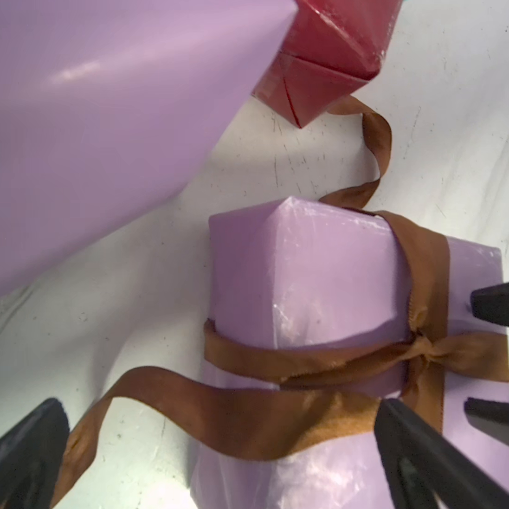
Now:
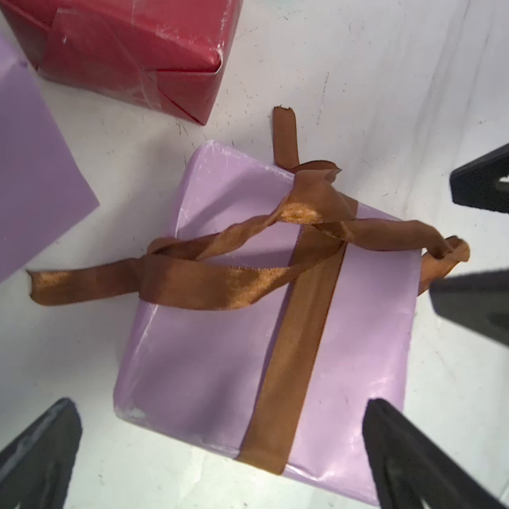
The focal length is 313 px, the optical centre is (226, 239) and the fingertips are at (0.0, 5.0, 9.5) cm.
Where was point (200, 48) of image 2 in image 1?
[362, 48]
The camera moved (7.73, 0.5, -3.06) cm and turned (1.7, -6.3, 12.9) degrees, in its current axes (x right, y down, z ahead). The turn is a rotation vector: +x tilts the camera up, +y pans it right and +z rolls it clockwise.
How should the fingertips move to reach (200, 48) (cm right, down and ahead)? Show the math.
Match in image 1: (362, 48)
Lens distortion: small
Corrected for the turn = (362, 48) rotated by (-1.7, 6.3, -12.9) degrees = (354, 22)
Parallax in x = 354 - 200 = 154 px
Pixels from centre = 354 - 226 = 128 px
Depth = (focal length × move right - pixels from centre × move ahead) / parallax = (313 × 7.73 - 128 × (-3.06)) / 154 = (2419.49 - (-391.68)) / 154 = 2811.17 / 154 = 18.3 cm
Right of the camera ≈ -1.5 cm
Down from the camera ≈ -10.5 cm
Offset = (right, down, depth) - fingertips = (-1.5, -10.5, 18.3) - (0.0, 5.0, 9.5) = (-1.5, -15.5, 8.8) cm
Between the fingers? no
